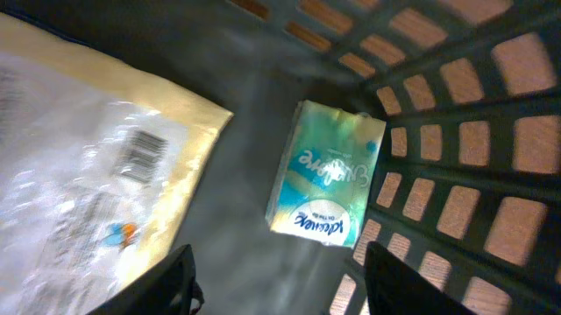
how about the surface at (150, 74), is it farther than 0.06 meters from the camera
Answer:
Yes.
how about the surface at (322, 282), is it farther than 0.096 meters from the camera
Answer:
Yes.
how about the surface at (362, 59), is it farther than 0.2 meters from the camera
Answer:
No.
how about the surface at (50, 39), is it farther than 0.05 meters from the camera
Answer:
Yes.
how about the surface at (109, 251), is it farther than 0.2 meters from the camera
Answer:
No.
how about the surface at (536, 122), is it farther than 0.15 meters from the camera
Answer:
No.
